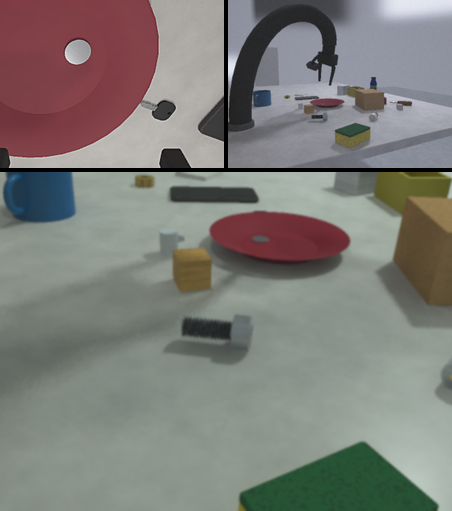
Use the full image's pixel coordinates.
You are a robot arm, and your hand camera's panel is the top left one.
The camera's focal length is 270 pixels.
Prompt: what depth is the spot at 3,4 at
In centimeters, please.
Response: 18.0 centimeters

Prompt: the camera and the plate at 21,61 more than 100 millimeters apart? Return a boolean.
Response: true

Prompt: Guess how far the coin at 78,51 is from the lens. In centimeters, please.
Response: 21.8 centimeters

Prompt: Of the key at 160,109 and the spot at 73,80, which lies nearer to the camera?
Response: the spot at 73,80

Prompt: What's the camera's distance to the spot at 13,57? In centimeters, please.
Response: 20.4 centimeters

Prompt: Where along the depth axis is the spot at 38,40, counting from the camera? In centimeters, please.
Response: 20.4 centimeters

